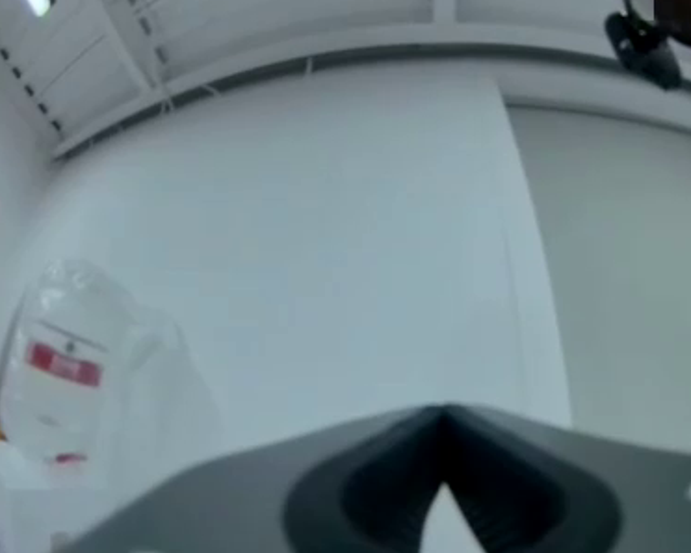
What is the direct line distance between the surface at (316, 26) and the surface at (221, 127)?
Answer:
735 millimetres
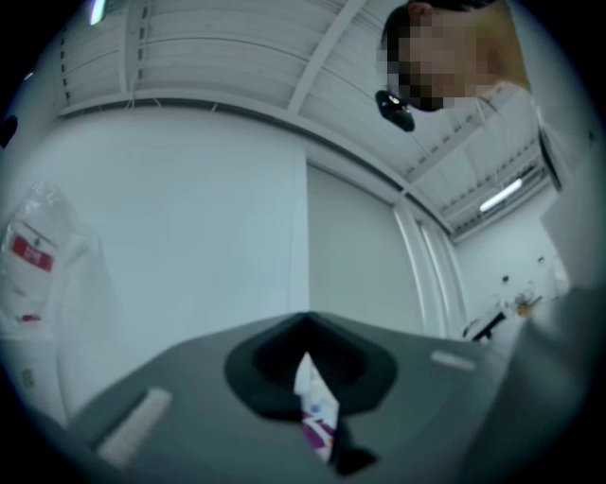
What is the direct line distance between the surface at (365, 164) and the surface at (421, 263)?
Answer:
1415 millimetres
